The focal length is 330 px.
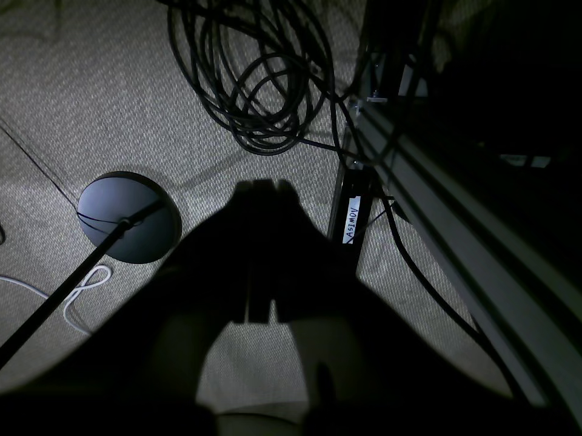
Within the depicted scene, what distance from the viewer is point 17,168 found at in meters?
0.475

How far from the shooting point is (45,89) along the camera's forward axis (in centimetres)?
42.0

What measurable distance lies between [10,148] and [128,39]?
0.862 feet

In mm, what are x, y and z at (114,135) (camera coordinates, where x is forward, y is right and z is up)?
(443, -247, 116)

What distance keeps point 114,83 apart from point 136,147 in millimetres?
86

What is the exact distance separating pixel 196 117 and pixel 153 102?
6.1 cm

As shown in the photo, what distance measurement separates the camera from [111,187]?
18.57 inches

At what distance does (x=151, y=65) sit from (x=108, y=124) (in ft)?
0.348

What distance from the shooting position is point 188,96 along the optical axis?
0.414 m

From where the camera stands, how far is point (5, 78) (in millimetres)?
416

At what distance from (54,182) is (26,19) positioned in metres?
0.221

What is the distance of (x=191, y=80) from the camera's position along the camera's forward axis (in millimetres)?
404

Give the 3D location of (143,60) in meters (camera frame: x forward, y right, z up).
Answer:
(0.397, -0.183, 0.196)

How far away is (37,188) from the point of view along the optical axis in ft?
1.598

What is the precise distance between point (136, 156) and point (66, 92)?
0.120 meters

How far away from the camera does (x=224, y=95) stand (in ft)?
1.344

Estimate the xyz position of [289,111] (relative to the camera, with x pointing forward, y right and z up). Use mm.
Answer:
(413, -3, 133)

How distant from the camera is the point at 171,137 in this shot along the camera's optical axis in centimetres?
43.9
